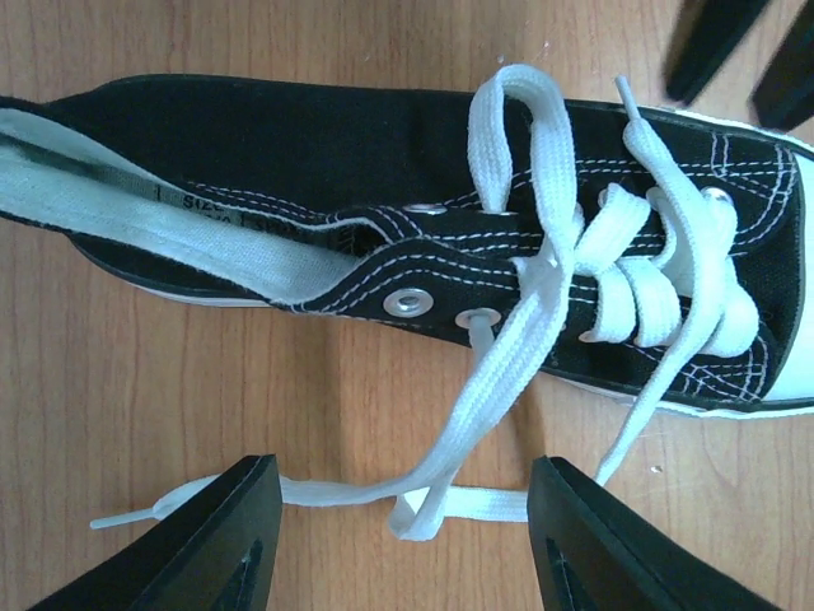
(1) How far the fingers are from the shoe? Tell me briefly.
Solution: Looks like 6.7 cm.
